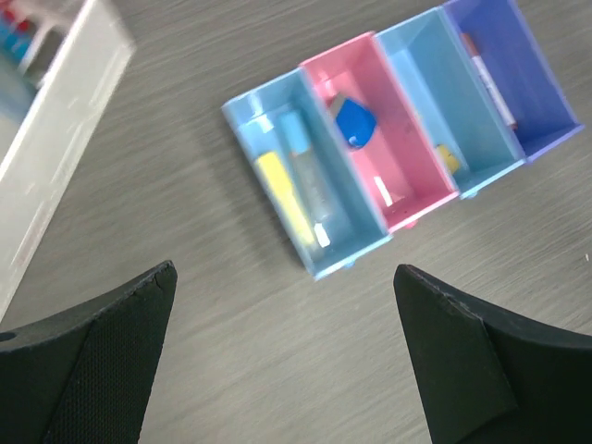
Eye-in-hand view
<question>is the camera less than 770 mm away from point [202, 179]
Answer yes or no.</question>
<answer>Yes</answer>
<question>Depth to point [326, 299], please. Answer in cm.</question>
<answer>Approximately 37.8 cm.</answer>
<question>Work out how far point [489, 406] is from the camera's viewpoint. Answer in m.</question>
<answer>Approximately 0.081 m.</answer>
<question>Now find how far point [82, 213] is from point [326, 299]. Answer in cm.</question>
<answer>The distance is about 25.5 cm.</answer>
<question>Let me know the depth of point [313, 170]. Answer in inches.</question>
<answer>14.7 in.</answer>
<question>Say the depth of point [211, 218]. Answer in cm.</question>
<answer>36.6 cm, roughly.</answer>
